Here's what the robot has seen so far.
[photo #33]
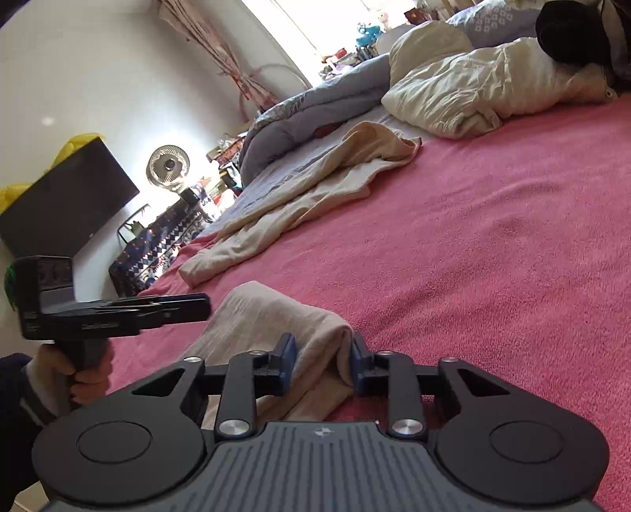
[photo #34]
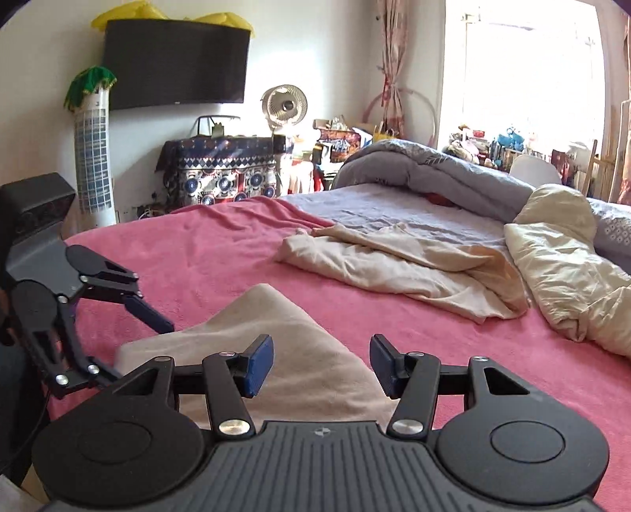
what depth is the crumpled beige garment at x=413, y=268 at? 465 mm
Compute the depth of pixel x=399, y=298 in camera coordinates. 393 mm
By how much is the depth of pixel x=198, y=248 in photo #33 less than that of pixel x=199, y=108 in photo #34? 781 mm
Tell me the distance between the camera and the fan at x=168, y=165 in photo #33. 1414 mm
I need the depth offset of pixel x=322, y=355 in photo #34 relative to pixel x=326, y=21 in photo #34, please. -1528 mm
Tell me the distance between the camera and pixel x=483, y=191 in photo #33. 211 mm
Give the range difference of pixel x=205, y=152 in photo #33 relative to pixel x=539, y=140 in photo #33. 1907 mm
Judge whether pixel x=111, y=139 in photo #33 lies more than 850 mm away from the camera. yep
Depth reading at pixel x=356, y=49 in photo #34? 2110 mm
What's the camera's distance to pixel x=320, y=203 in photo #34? 803 mm
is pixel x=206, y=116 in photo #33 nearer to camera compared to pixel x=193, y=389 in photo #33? nope
